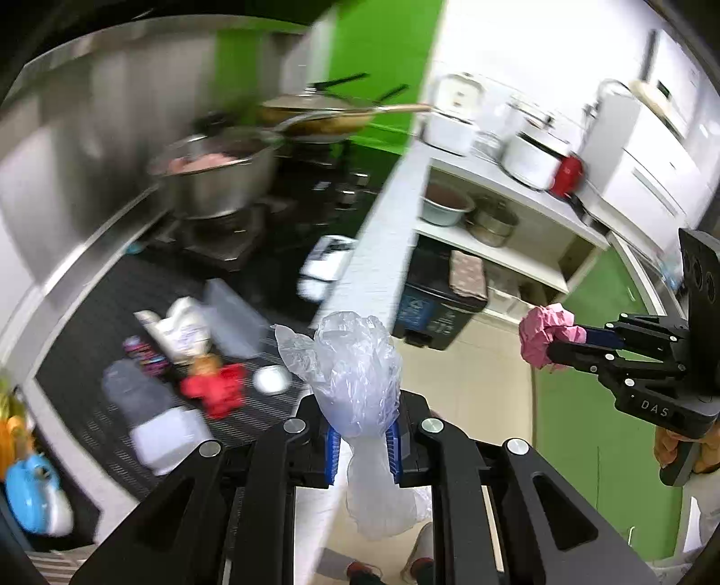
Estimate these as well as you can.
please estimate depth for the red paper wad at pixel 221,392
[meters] 0.239 meters
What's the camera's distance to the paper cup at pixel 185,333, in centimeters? 29.4 centimeters
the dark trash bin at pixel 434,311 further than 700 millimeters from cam Yes
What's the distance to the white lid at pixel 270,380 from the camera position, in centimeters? 29.0 centimeters
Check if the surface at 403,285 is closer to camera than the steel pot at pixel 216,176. No
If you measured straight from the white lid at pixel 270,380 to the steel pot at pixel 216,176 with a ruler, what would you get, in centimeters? 26.8 centimeters
